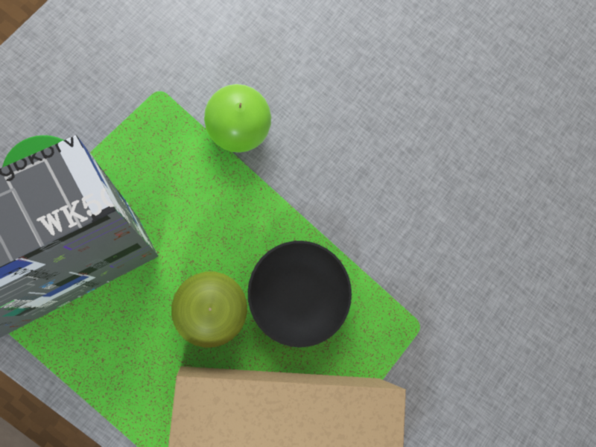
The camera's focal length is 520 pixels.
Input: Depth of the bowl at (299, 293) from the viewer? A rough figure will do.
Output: I'd estimate 62 cm.
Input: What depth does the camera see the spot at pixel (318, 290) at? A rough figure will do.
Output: That's 62 cm.
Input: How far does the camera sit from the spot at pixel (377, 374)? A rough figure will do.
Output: Roughly 62 cm.
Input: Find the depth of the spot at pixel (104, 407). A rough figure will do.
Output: The camera is 57 cm from the spot at pixel (104, 407).
